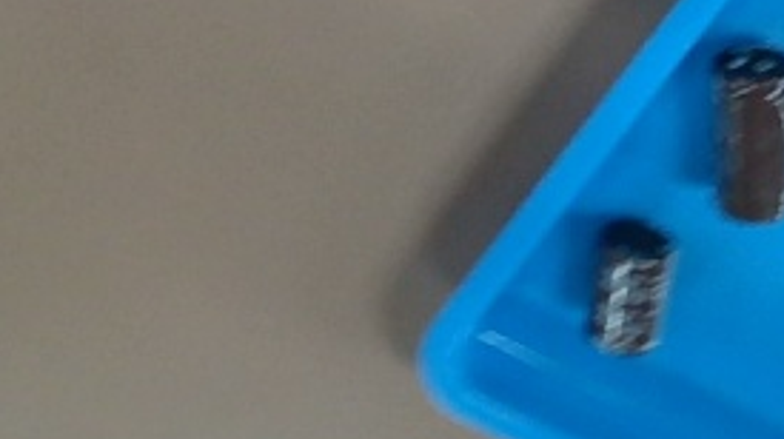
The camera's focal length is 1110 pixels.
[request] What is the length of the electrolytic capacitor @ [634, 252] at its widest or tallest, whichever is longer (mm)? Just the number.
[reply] 51
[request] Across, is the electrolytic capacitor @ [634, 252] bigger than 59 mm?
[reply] no
